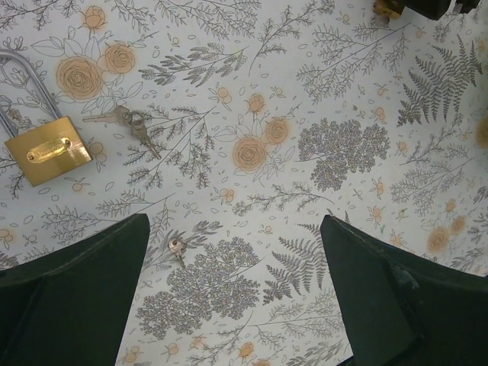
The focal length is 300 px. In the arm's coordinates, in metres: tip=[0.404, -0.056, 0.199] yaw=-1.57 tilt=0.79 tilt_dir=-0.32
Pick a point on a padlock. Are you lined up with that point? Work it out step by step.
Padlock: pixel (49, 150)
Spot straight below the gripper: (186, 179)
Gap right in the image ≈ -0.123 m
Gap up in the image ≈ 0.031 m
Image right, in the arm's axes = (cos(yaw), sin(yaw)) = (cos(-1.57), sin(-1.57)) = (0.001, -1.000)
Image up, in the arm's axes = (-sin(yaw), cos(yaw)) = (1.000, 0.001)
Move = gap right × image right + gap up × image up = -0.123 × (0.001, -1.000) + 0.031 × (1.000, 0.001) = (0.031, 0.123) m
New position = tip + move = (0.404, -0.056) + (0.031, 0.123) = (0.435, 0.067) m
Distance to move = √(0.031² + 0.123²) = 0.127 m
Lined up (within 0.02 m)? 0.127 ≥ 0.02, so no
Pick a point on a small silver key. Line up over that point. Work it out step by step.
Small silver key: pixel (120, 116)
Spot straight below the gripper: (186, 179)
Gap right in the image ≈ -0.063 m
Gap up in the image ≈ 0.064 m
Image right, in the arm's axes = (cos(yaw), sin(yaw)) = (cos(-1.57), sin(-1.57)) = (0.001, -1.000)
Image up, in the arm's axes = (-sin(yaw), cos(yaw)) = (1.000, 0.001)
Move = gap right × image right + gap up × image up = -0.063 × (0.001, -1.000) + 0.064 × (1.000, 0.001) = (0.064, 0.063) m
New position = tip + move = (0.404, -0.056) + (0.064, 0.063) = (0.468, 0.007) m
Distance to move = √(0.064² + 0.063²) = 0.090 m
Already lined up (within 0.02 m)? 0.090 ≥ 0.02, so no
